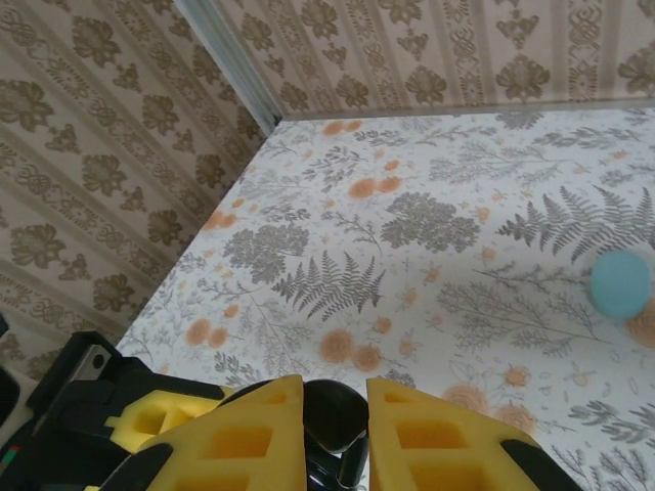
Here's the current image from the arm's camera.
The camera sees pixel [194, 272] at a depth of 63.2 centimeters.
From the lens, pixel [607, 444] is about 29.4 centimeters away.
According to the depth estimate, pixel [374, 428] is 6.9 centimeters from the camera.
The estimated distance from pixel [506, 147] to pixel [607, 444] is 34.8 centimeters.
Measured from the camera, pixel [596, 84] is 49.9 centimeters away.
